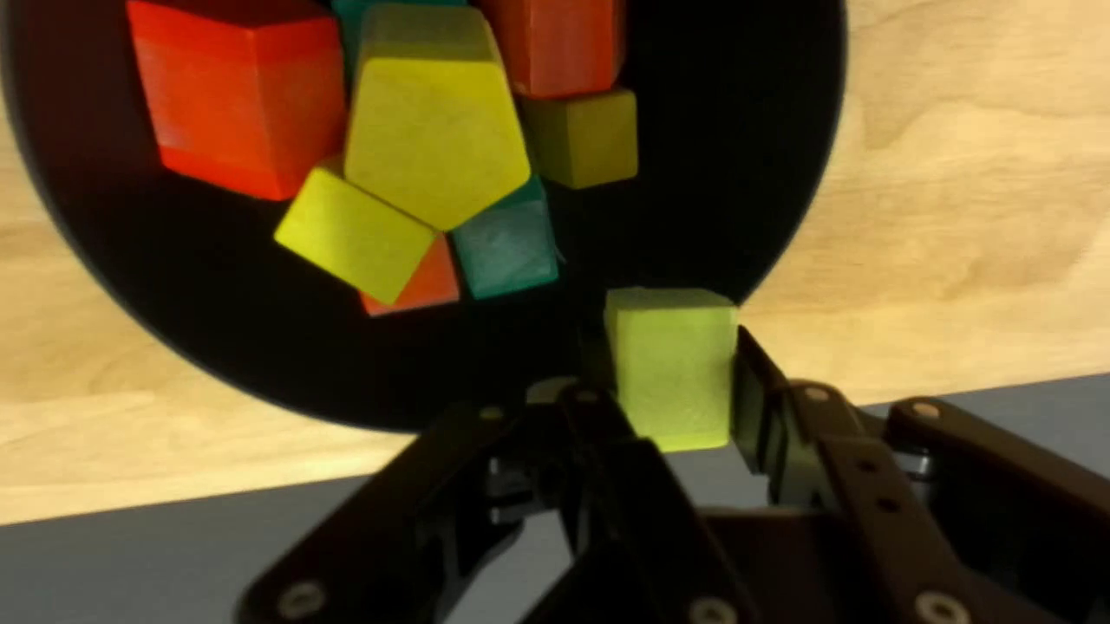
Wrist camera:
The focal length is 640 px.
closer to camera (the teal block at (512, 247) vs the small yellow block at (350, 235))	The small yellow block.
the small yellow block at (350, 235) end-to-end length	3cm.
which nearer the yellow five-sided block at (439, 142) or the pale yellow block at (673, 354)	The yellow five-sided block.
the red-orange block at (247, 104) camera depth	14cm.
